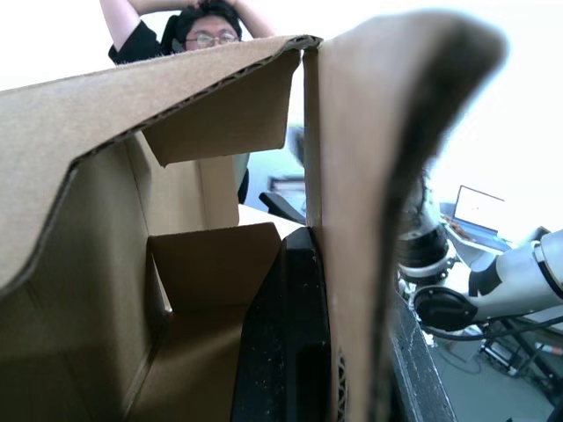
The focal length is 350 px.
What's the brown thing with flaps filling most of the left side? It's an open cardboard box.
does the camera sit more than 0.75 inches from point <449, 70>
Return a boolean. true
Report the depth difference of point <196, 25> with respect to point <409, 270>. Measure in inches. around 20.8 inches
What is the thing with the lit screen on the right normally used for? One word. Computing
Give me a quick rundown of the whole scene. The camera is looking closely into an open, empty-looking cardboard box, with a black gripper part in front of it. A person wearing glasses is in the background with their arms raised. On the right there's a white and grey robot arm with cables, and a laptop behind it.
